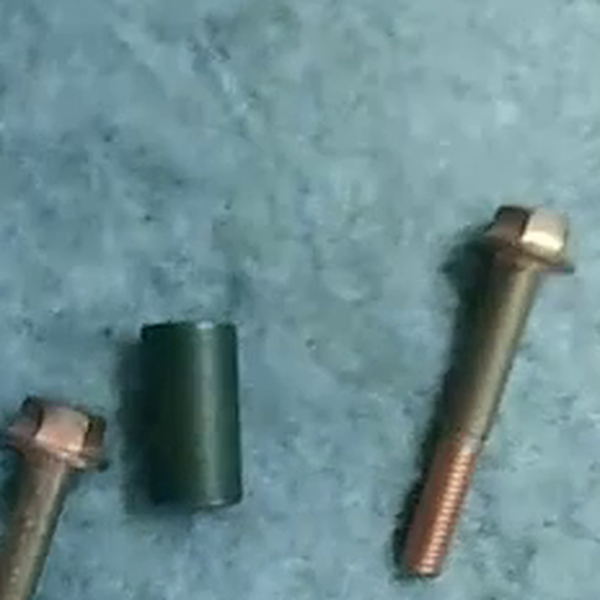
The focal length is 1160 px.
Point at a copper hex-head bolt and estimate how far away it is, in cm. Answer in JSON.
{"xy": [526, 241], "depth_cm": 21.7}
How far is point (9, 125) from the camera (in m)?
0.21
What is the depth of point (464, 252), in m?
0.23
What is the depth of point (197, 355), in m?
0.21
